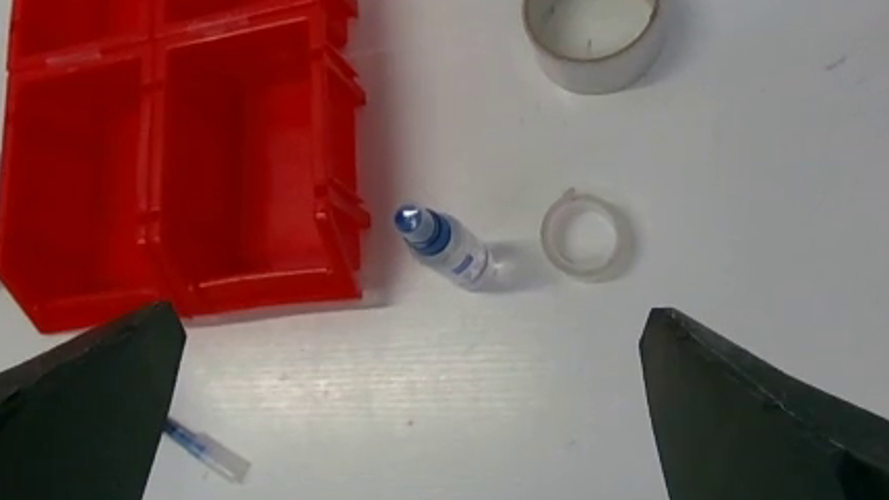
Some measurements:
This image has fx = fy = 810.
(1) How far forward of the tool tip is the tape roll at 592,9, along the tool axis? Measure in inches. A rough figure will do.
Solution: ~14 inches
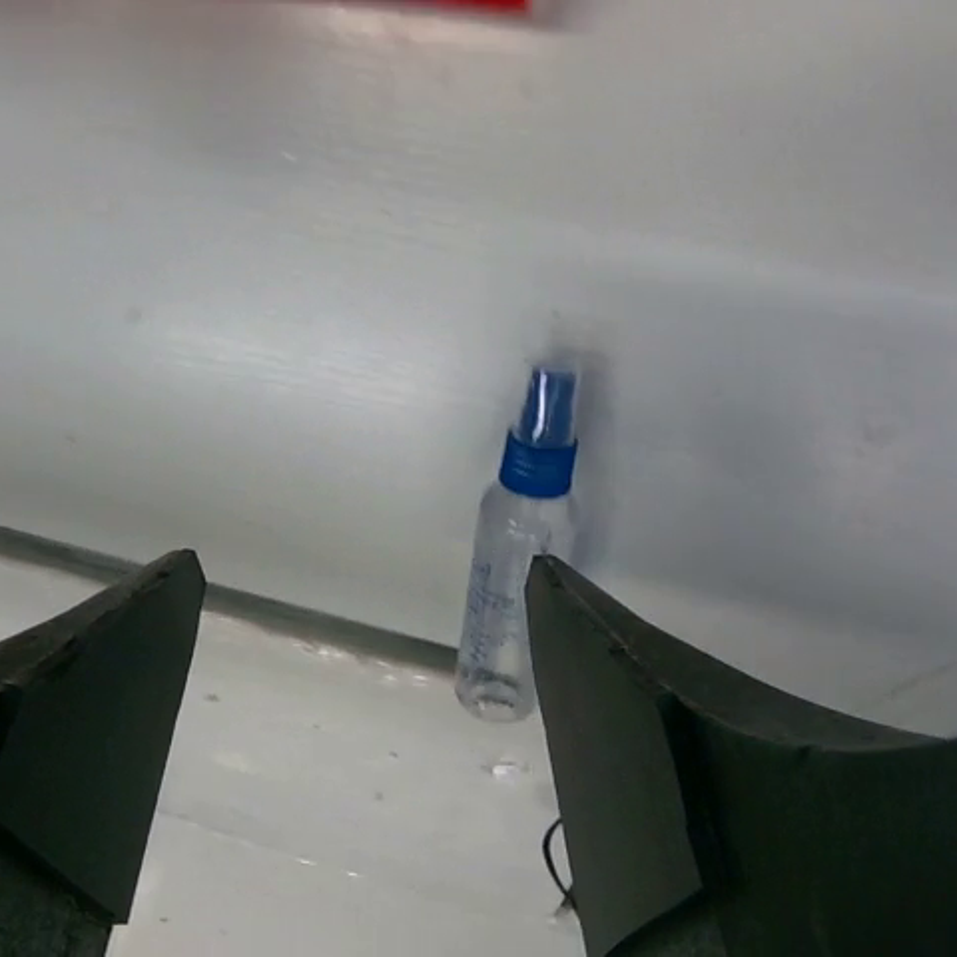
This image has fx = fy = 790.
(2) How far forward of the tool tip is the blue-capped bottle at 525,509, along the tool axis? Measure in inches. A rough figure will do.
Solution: ~3 inches
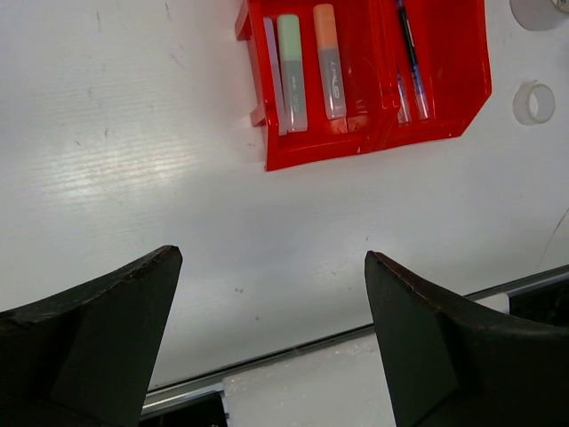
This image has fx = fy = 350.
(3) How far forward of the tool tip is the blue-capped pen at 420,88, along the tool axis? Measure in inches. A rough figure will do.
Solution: ~12 inches
